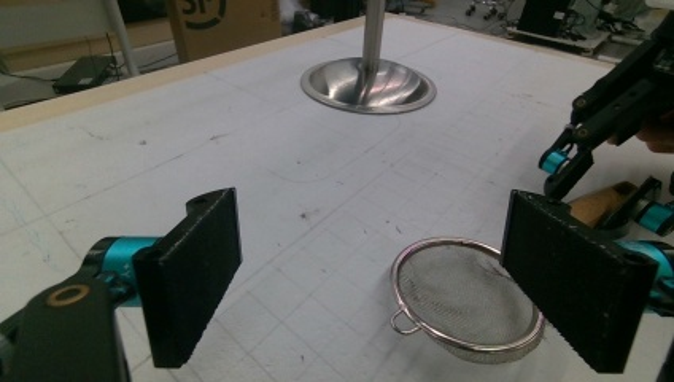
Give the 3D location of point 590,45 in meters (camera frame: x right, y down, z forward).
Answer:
(2.002, -1.153, 2.707)

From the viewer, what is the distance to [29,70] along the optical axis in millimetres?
1853

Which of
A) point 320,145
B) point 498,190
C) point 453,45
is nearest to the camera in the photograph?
point 498,190

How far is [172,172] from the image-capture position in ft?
0.81

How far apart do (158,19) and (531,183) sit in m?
2.65

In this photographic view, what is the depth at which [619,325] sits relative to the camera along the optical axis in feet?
0.21

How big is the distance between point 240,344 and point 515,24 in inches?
141.84

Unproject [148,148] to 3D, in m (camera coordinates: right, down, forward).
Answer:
(-0.148, -0.033, 0.268)

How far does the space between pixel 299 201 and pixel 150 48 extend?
8.319 ft

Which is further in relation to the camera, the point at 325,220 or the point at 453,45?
the point at 453,45

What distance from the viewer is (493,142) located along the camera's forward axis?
0.30 meters

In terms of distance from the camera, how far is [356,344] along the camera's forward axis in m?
0.15

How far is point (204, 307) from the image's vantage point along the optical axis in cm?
8.1

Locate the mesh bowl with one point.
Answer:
[466, 301]

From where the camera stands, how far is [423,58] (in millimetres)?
465

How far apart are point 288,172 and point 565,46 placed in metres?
3.32

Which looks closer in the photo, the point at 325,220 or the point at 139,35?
the point at 325,220

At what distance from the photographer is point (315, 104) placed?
0.34 m
